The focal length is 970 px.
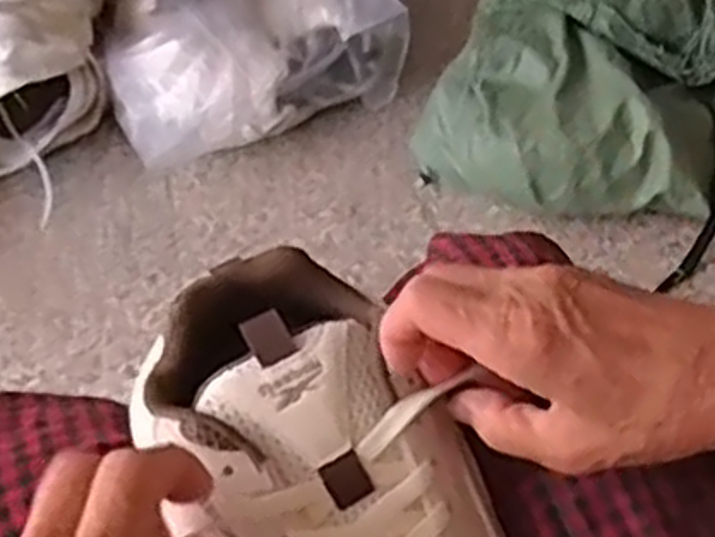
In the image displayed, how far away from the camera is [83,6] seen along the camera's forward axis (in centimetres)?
124.5

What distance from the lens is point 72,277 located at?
1.174 m

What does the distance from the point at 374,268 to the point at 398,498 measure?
2.414 ft

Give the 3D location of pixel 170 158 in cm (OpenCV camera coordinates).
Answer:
(-20.3, -12.9, 120.7)

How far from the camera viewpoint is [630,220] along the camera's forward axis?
3.559 feet

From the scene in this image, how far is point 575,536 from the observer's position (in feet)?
1.265

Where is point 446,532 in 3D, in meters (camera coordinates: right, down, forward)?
(0.037, 0.101, 0.378)

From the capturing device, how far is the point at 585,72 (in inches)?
41.65

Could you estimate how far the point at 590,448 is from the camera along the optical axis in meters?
0.351

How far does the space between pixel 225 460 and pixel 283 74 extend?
0.868 m

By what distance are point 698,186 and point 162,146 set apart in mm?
615

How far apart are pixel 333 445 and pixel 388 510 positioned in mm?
33

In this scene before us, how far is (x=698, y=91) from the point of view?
1.039 meters

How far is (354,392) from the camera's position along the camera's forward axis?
1.309ft

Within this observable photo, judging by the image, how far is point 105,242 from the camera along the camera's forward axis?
1208mm

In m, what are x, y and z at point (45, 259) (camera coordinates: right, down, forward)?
(-0.331, -0.012, 1.200)
